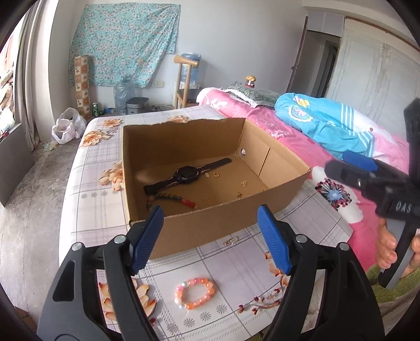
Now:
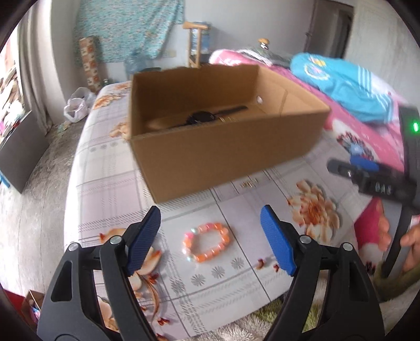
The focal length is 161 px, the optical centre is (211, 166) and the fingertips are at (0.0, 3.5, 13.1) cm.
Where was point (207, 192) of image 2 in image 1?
[194, 250]
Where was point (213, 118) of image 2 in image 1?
[199, 174]
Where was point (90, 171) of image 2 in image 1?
[82, 220]
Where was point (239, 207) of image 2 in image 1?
[221, 263]
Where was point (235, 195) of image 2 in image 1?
[218, 252]
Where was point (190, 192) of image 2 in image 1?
[179, 250]
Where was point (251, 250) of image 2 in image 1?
[233, 299]
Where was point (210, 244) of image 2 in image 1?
[197, 295]
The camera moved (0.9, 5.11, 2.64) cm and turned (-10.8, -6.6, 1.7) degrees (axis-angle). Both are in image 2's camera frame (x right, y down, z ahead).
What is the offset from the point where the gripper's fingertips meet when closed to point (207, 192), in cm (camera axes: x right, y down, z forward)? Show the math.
Same point in image 1: (194, 250)
Lens distortion: too large to triangulate
Estimated depth ~ 22.5 cm
Right of the camera = (x - centre x) * depth / focal length = (207 - 211) * 22.5 / 161 = -0.6 cm
Down from the camera = (y - centre y) * depth / focal length = (192 - 166) * 22.5 / 161 = 3.6 cm
From the fingertips = (right, down, depth) - fingertips = (-0.6, 3.6, 22.5) - (0.0, 3.5, 13.1) = (-0.6, 0.1, 9.4) cm
Between the fingers? no
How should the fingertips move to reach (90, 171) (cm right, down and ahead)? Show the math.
Same point in image 1: (82, 220)
Lens distortion: too large to triangulate
Estimated depth ~ 22.6 cm
Right of the camera ~ -21.3 cm
Down from the camera ~ 0.9 cm
From the fingertips = (right, down, depth) - fingertips = (-21.3, 0.9, 22.6) - (0.0, 3.5, 13.1) = (-21.3, -2.6, 9.5) cm
Between the fingers? no
